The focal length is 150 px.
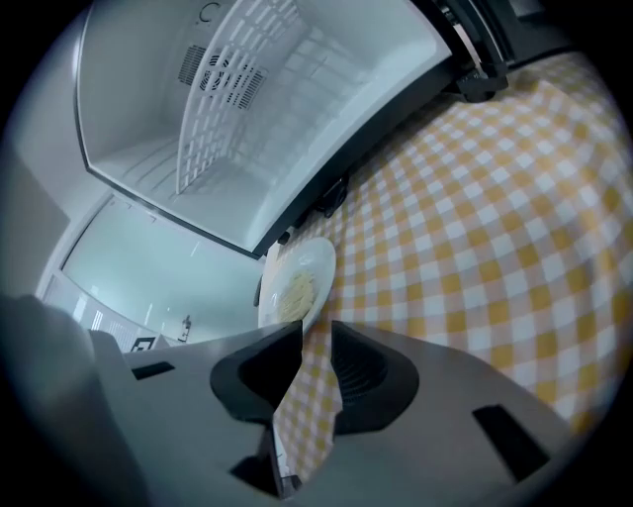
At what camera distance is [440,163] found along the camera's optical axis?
0.087m

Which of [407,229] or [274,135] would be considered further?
[274,135]

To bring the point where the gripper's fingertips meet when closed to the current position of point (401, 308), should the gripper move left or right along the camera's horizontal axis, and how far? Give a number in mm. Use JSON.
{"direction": "right", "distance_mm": 59}

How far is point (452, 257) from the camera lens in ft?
0.218

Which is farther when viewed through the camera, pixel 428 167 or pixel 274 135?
pixel 274 135

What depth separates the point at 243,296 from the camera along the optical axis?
129.3cm

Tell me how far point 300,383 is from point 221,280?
1.407m

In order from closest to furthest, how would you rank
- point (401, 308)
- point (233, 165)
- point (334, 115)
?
point (401, 308) → point (334, 115) → point (233, 165)

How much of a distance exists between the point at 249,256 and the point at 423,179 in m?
0.296

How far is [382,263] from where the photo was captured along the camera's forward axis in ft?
0.349

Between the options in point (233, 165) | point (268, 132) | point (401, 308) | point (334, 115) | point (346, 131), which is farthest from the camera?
point (233, 165)

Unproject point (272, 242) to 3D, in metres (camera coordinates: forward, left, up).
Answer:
(0.252, 0.076, 0.015)

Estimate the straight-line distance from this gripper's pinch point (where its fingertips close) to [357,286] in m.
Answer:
0.048

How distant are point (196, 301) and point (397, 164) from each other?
1.500 metres

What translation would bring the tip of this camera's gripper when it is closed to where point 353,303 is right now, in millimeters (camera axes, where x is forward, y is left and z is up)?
(7, -36, 11)

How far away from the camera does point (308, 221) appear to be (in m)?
0.258

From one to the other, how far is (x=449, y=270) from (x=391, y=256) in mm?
41

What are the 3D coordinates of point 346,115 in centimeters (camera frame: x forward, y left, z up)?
(13.4, -3.4, 15.3)

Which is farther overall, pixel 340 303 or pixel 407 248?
pixel 340 303

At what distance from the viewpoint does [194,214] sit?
0.216m

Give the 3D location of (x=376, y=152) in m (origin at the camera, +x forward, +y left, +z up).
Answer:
(0.163, -0.076, 0.124)

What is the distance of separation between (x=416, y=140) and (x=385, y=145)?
48mm

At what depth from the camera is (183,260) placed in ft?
3.512

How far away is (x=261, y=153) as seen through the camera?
12.14 inches

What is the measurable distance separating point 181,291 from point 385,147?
153.2 centimetres

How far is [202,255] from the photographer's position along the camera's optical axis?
1.196 m

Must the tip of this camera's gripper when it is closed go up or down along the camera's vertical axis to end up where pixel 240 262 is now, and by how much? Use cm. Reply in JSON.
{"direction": "down", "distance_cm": 6.7}
